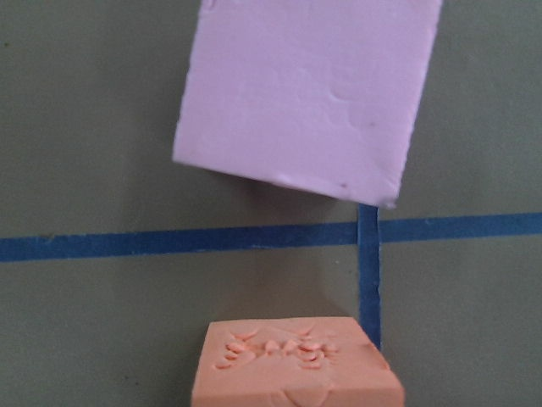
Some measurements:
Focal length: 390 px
If you stretched a string from the spot at (428, 365) straight to the spot at (81, 107), how long would it be?
[A] 9.9 cm
[B] 18.5 cm
[C] 5.3 cm
[D] 34.4 cm
B

Tell me how far it is between the spot at (45, 73) and the spot at (431, 28).
[A] 14.1 cm
[B] 37.6 cm
[C] 23.0 cm
[D] 61.5 cm
A

The spot at (384, 293) and the spot at (431, 28): which of them is farther from the lens?
[A] the spot at (431, 28)
[B] the spot at (384, 293)
B

If you stretched a string from the spot at (246, 110) straight to the spot at (384, 293), how long would it be?
[A] 10.9 cm
[B] 23.1 cm
A

closer to camera: the spot at (246, 110) or the spot at (81, 107)?
[A] the spot at (81, 107)
[B] the spot at (246, 110)
B

